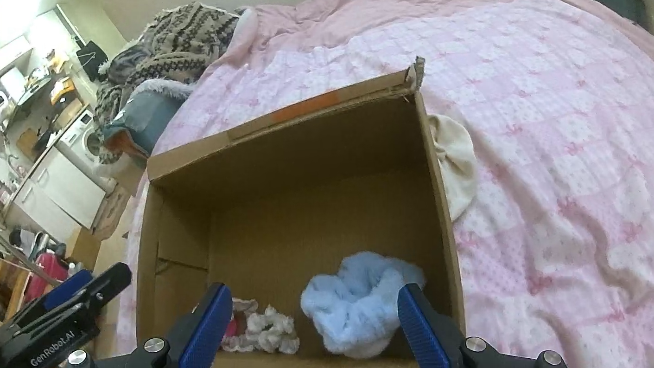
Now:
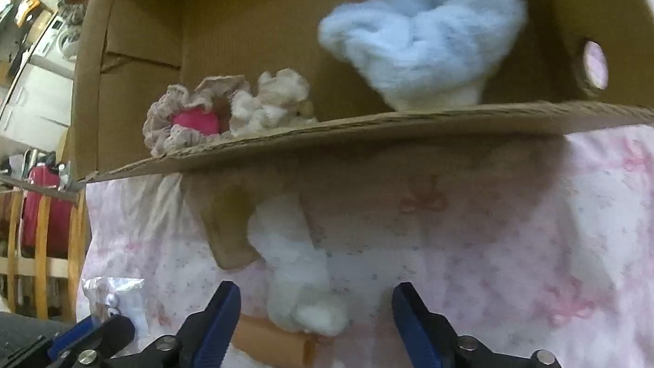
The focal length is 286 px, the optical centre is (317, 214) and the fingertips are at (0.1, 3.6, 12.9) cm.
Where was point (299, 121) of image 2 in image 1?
[288, 341]
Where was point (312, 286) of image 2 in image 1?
out of view
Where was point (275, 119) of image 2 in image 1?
[273, 342]
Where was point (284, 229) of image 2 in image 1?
out of view
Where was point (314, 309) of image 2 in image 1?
out of view
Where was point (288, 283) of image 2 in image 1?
out of view
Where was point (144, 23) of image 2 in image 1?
[183, 234]
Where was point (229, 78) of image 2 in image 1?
[245, 302]
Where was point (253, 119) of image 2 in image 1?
[260, 336]
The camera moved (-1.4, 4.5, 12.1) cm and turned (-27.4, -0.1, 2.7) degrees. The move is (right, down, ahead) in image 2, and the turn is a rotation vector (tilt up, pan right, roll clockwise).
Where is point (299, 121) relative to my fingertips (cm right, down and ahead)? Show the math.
In image 1: (288, 341)
Lens distortion: too large to triangulate
Depth by eye ~ 15.3 cm
Right of the camera ~ -1.0 cm
Down from the camera ~ -5.2 cm
Offset = (right, down, depth) - fingertips = (-1.0, -5.2, 15.3) - (0.1, 3.6, 12.9) = (-1.1, -8.8, 2.4) cm
Would the fingertips close on that exact spot? no
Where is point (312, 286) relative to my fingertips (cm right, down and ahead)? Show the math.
In image 1: out of view, so can't triangulate
Depth by eye ~ 12.6 cm
Right of the camera = (x - centre x) * depth / focal length = (312 - 317) * 12.6 / 286 = -0.2 cm
Down from the camera = (y - centre y) * depth / focal length = (286 - 214) * 12.6 / 286 = 3.2 cm
Offset = (right, down, depth) - fingertips = (-0.2, 3.2, 12.6) - (0.1, 3.6, 12.9) = (-0.3, -0.4, -0.3) cm
Would the fingertips close on that exact spot? yes
